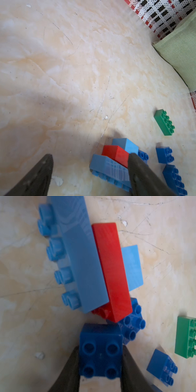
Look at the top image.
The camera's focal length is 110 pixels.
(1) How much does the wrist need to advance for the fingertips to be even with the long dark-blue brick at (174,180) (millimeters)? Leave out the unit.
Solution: 80
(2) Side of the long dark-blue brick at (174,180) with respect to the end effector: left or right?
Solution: right
